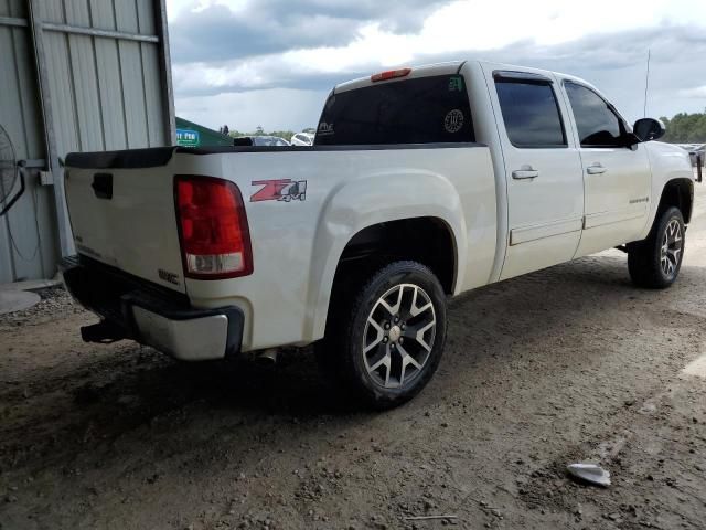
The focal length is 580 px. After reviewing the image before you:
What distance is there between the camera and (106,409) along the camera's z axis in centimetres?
330

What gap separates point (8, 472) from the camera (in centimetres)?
268

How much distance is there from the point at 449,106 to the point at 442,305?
133 cm

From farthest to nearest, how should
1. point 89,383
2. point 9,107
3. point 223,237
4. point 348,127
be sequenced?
point 9,107, point 348,127, point 89,383, point 223,237

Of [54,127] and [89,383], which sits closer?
[89,383]

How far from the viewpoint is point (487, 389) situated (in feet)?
11.6

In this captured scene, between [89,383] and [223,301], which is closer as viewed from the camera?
[223,301]

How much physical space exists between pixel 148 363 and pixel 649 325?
386 centimetres

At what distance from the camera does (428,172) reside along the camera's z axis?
10.4 feet

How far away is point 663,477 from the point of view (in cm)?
258

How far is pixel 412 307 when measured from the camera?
3244mm

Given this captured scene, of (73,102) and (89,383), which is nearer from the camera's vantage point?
(89,383)

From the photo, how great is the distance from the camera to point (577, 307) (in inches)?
204

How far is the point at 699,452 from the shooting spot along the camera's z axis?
278 centimetres

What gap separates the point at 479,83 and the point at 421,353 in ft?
5.67

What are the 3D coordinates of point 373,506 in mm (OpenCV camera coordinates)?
(85, 1009, 2414)

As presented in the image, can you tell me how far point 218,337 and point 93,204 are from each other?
1.26m

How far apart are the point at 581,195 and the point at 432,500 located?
2736 millimetres

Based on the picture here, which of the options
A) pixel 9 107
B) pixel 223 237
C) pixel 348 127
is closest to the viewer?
pixel 223 237

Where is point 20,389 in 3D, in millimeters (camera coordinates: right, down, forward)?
(-2082, 777, 3611)

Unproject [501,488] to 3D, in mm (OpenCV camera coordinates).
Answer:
(649, 977, 2523)

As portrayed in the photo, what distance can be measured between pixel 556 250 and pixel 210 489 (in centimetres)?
290

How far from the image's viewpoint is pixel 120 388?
3582mm
